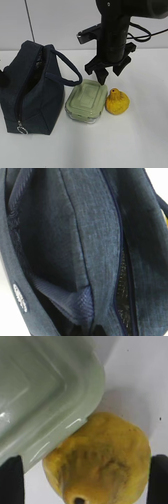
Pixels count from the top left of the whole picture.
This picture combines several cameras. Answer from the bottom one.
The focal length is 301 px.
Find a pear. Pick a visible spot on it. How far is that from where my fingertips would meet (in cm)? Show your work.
Where the fingertips would meet: at (86, 476), depth ≈ 12.1 cm
Pear: at (100, 461), depth ≈ 18.6 cm
Ahead = object depth − fingertip depth = 18.6 − 12.1 = 6.5 cm
Right of the fingertips ≈ 0.8 cm
Down from the fingertips ≈ 0.5 cm
Straight-line distance = √(ahead² + right² + down²) = √(6.5² + 0.8² + 0.5²) = 6.6 cm
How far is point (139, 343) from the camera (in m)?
0.24
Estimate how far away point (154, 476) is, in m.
0.11
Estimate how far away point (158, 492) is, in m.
0.11
